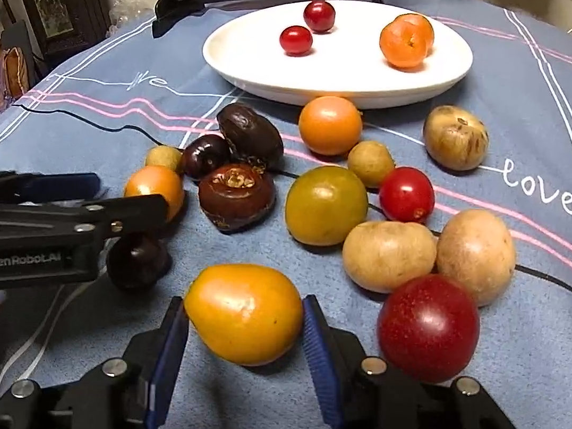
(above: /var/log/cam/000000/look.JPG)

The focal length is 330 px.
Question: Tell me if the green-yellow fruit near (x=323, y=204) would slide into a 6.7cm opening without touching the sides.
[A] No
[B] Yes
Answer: B

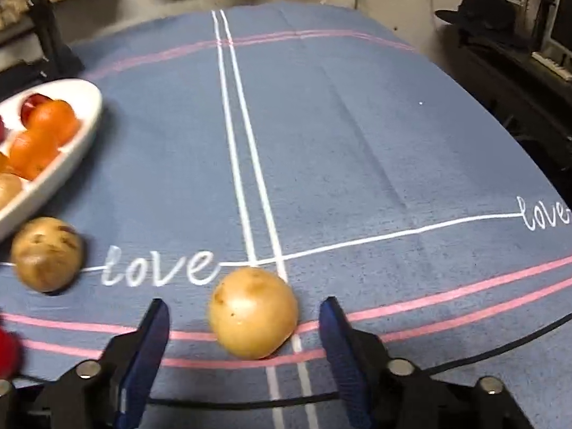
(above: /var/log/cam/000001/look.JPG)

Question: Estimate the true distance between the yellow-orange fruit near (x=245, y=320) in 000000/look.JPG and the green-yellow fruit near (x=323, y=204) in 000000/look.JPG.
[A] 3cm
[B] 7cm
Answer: B

